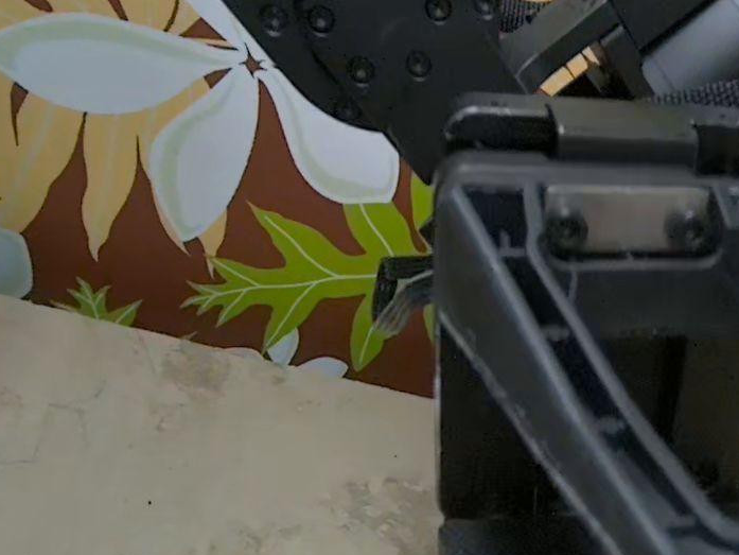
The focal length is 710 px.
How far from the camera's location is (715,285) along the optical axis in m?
0.11

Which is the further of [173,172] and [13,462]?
[173,172]

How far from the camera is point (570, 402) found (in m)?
0.09

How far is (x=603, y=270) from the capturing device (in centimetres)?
10.9

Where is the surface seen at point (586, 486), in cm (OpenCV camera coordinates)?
(2.5, 2.3, 8.0)

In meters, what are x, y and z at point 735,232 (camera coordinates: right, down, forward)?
(0.058, -0.007, 0.103)

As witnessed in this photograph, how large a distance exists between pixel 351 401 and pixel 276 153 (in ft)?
0.61

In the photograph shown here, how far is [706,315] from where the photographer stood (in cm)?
10.9

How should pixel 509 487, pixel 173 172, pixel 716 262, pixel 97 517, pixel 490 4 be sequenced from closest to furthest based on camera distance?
1. pixel 716 262
2. pixel 509 487
3. pixel 490 4
4. pixel 97 517
5. pixel 173 172

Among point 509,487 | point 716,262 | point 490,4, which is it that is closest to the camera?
point 716,262

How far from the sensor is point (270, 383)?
1.931ft

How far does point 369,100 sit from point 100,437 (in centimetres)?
36.0

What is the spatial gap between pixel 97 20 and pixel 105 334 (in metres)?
0.19

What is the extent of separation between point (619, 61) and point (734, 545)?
0.495ft

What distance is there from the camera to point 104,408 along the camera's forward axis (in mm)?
512

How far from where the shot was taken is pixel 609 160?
12.5 cm

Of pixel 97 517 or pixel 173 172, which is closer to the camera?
pixel 97 517

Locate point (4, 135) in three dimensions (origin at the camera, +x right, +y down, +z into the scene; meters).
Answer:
(-0.219, -0.086, 0.569)

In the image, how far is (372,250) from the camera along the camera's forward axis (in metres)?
0.63

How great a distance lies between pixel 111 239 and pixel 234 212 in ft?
0.27

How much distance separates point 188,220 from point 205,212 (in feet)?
0.04

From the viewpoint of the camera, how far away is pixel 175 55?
0.55m

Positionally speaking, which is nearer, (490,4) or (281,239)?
(490,4)
